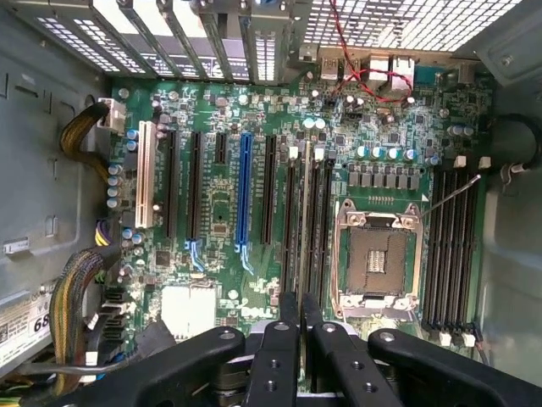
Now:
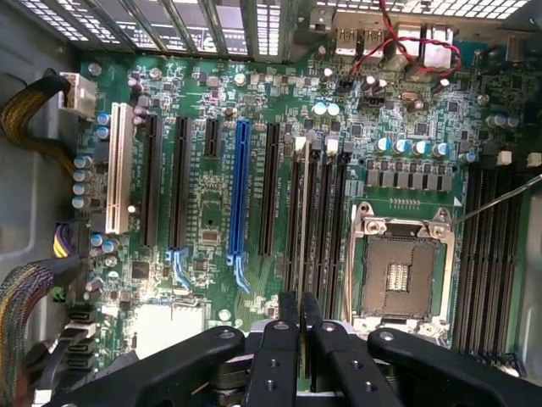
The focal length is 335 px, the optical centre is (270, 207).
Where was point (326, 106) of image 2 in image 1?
[314, 120]
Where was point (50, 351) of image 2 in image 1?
[89, 326]
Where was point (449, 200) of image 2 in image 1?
[417, 196]
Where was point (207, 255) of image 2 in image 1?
[218, 245]
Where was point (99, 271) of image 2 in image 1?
[129, 260]
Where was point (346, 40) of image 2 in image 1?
[329, 67]
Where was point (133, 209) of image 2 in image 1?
[157, 208]
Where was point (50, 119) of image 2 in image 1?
[89, 136]
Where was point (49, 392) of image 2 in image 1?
[95, 353]
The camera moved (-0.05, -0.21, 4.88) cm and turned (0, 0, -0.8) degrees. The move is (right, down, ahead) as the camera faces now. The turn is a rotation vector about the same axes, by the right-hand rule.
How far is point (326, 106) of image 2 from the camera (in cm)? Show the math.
Same point in image 1: (314, 120)
Lens distortion: small
Corrected for the turn = (314, 120) rotated by (0, 0, 0.8) degrees = (315, 121)
Parallax in y = 121 − 106 = 15 px
Pixels from centre = 121 − 207 = -86 px
Depth = (focal length × move down − pixels from centre × move ahead) ÷ parallax = (335 × (-0.21) − (-86) × 4.88) ÷ 15 = (-70.35 − (-419.68)) ÷ 15 = 349.33 ÷ 15 = 23.3 cm
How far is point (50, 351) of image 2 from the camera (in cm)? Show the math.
Same point in image 1: (89, 326)
Lens distortion: small
Corrected for the turn = (89, 326) rotated by (0, 0, 0.8) degrees = (87, 323)
Parallax in x = 87 − 50 = 37 px
Pixels from centre = 87 − 270 = -183 px
Depth = (focal length × move right − pixels from centre × move ahead) ÷ parallax = (335 × (-0.05) − (-183) × 4.88) ÷ 37 = (-16.75 − (-893.04)) ÷ 37 = 876.29 ÷ 37 = 23.7 cm
